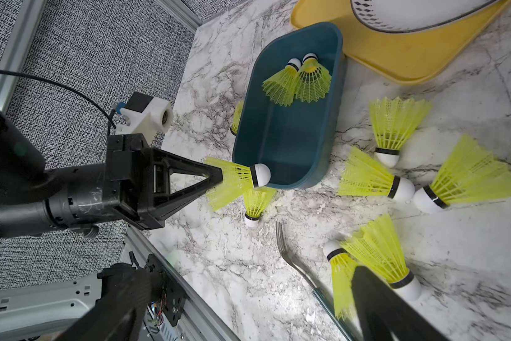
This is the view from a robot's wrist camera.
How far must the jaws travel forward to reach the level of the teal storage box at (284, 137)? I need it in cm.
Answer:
Something like 30.7 cm.
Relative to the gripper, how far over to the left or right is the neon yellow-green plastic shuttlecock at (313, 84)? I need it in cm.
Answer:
That's 10.7 cm to the right.
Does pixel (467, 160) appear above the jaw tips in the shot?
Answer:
Yes.
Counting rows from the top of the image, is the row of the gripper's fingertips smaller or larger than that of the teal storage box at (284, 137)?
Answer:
The row number is larger for the gripper's fingertips.
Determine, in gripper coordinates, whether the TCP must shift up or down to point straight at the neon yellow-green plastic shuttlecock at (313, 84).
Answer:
Shift up.
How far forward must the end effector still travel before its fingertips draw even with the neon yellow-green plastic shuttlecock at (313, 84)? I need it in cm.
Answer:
31.3 cm from the fingertips.
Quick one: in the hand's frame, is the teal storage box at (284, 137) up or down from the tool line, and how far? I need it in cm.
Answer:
The gripper should go 4.4 cm down.
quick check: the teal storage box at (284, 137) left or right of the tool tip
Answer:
Going by the photo, right.
